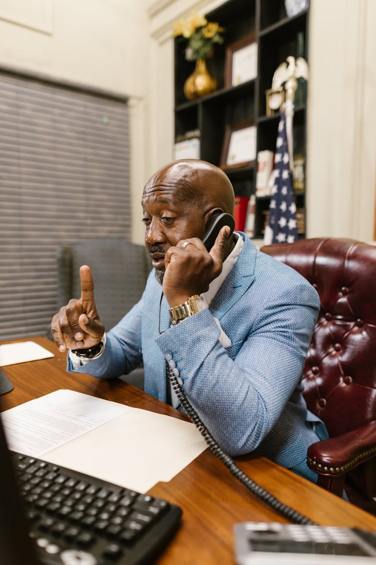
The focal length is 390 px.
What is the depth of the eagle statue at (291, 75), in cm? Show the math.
Edges: (300, 57), (274, 91)
Physical span ≈ 27.3 cm
Span in the image = sqrt((300 - 274)^2 + (91 - 57)^2) = 43 px
Distance from the camera = focal length * physical span / span in the image = 390 * 27.3 / 43 = 247.6 cm
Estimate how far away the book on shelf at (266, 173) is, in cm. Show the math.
Edges: (265, 150), (263, 196)
Physical span ≈ 32.1 cm
Span in the image = sqrt((265 - 263)^2 + (196 - 150)^2) = 46 px
Distance from the camera = focal length * physical span / span in the image = 390 * 32.1 / 46 = 272.2 cm
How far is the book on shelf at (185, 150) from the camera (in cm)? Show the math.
Edges: (173, 148), (200, 148)
Physical span ≈ 22.7 cm
Span in the image = 200 - 173 = 27 px
Distance from the camera = focal length * physical span / span in the image = 390 * 22.7 / 27 = 327.9 cm
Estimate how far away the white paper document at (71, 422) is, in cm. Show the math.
Edges: (11, 449), (121, 404)
Physical span ≈ 27.1 cm
Span in the image = sqrt((121 - 11)^2 + (449 - 404)^2) = 119 px
Distance from the camera = focal length * physical span / span in the image = 390 * 27.1 / 119 = 88.8 cm
